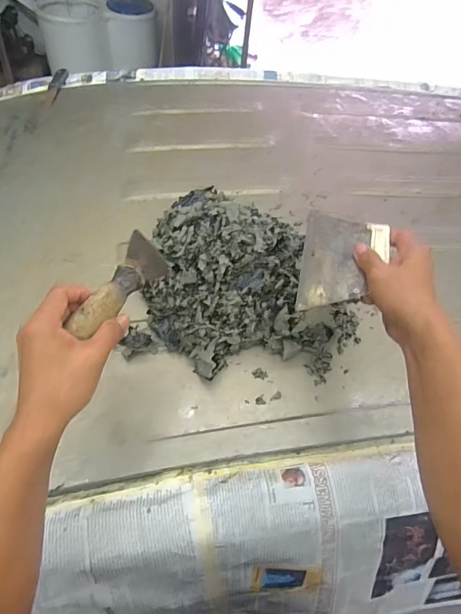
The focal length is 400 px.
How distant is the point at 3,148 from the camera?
0.854 meters

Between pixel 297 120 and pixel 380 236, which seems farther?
pixel 297 120

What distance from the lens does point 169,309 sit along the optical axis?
22.53 inches

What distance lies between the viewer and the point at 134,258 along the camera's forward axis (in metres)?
0.409

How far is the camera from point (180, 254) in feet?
1.806

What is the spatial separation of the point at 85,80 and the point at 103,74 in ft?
0.161

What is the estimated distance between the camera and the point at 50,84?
103.9 centimetres

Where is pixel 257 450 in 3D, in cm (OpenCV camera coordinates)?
(3.3, 17.6, 48.8)

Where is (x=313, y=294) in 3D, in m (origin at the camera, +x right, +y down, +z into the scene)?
(0.098, -0.015, 0.464)

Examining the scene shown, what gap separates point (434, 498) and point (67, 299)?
0.373m

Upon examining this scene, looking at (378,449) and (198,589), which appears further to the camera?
(378,449)

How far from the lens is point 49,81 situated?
1.059 metres

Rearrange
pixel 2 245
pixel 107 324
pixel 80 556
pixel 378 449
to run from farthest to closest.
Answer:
pixel 2 245, pixel 378 449, pixel 80 556, pixel 107 324

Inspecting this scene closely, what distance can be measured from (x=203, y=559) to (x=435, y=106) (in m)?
1.171

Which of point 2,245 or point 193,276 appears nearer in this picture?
point 193,276

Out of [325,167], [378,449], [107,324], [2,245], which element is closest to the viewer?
[107,324]

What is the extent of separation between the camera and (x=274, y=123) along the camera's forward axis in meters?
0.886

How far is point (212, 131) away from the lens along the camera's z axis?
83.9 cm

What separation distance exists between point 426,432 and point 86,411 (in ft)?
1.277

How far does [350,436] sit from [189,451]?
0.203 m

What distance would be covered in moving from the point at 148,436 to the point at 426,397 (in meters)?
0.324

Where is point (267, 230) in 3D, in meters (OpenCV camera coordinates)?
(0.057, -0.117, 0.606)

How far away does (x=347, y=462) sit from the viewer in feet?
1.608
